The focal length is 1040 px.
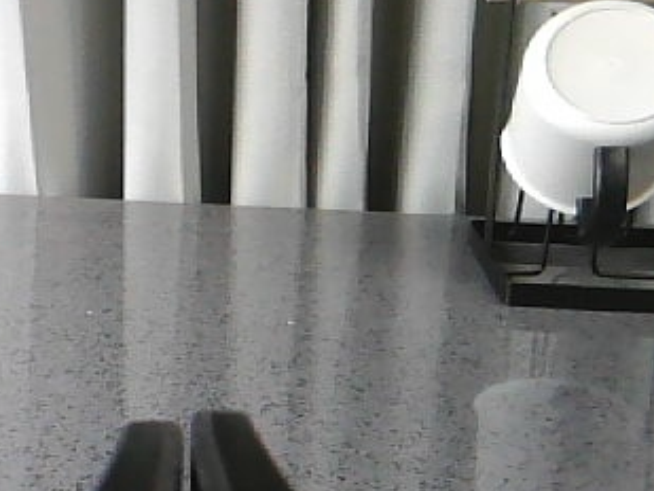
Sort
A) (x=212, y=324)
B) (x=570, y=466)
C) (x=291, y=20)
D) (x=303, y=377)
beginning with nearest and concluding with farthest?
(x=570, y=466)
(x=303, y=377)
(x=212, y=324)
(x=291, y=20)

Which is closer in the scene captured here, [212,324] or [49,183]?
[212,324]

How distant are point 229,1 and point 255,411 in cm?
41.8

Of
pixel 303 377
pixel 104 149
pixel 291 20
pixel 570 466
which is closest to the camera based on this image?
pixel 570 466

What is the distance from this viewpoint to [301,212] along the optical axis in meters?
0.78

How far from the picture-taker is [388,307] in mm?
597

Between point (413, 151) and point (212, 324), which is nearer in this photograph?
point (212, 324)

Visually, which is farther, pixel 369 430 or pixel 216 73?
pixel 216 73

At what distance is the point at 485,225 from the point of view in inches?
28.78

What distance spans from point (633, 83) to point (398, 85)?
265mm

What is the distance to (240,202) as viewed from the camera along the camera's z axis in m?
0.80

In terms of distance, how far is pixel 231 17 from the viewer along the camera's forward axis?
0.79 m

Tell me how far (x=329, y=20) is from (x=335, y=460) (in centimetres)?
42.5

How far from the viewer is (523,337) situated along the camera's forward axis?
1.861 feet

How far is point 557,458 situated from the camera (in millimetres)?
440

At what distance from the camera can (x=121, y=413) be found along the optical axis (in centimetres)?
44.7

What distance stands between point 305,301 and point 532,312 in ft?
0.42

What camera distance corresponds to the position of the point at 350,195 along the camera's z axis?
31.50 inches

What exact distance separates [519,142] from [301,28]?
228 millimetres

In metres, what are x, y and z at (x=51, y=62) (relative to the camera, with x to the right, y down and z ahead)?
(-0.209, -0.140, 0.772)

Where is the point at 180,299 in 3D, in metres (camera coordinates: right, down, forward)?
(-0.084, 0.031, 0.590)

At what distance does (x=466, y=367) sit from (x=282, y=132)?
312 mm

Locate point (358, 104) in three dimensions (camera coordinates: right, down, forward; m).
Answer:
(0.023, -0.105, 0.778)
